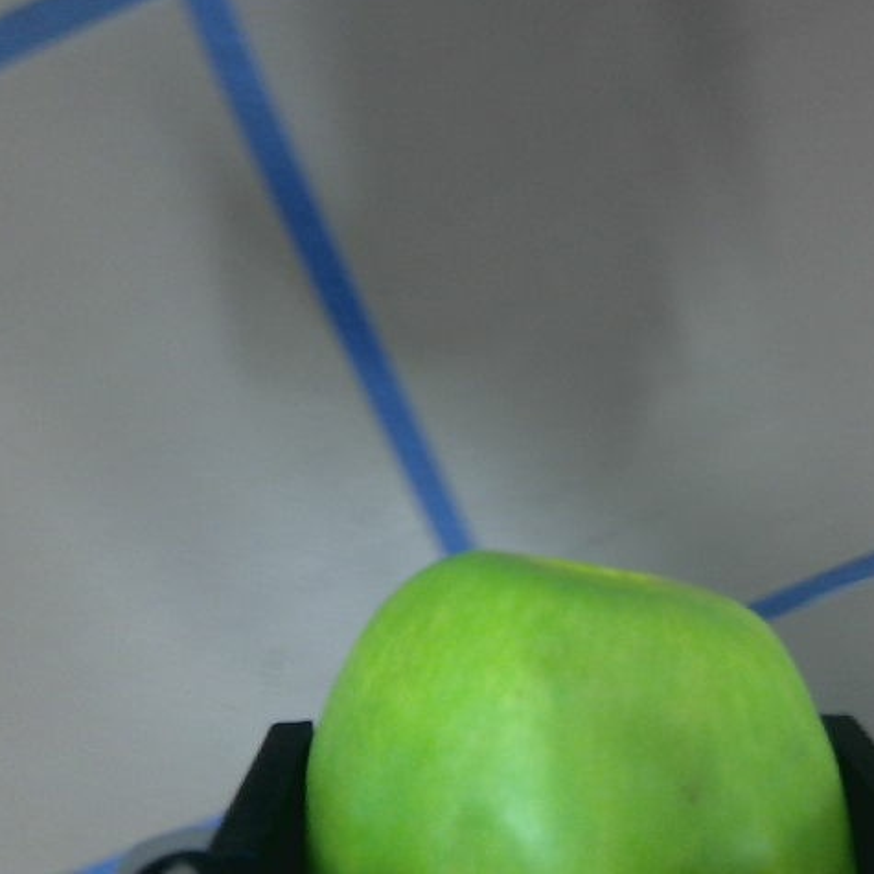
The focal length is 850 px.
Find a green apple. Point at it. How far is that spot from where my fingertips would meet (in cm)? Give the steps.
Where the fingertips would meet: at (556, 741), depth ~ 16.0 cm
Green apple: at (536, 716), depth ~ 13.4 cm
Ahead = object depth - fingertip depth = 13.4 - 16.0 = -2.6 cm
Right of the fingertips ~ -0.5 cm
Down from the fingertips ~ -1.3 cm
Distance = sqrt(ahead**2 + right**2 + down**2) = sqrt((-2.6)**2 + (-0.5)**2 + (-1.3)**2) = 2.9 cm
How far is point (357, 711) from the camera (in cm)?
14.0
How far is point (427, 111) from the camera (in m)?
0.217
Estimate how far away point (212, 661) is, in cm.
27.1
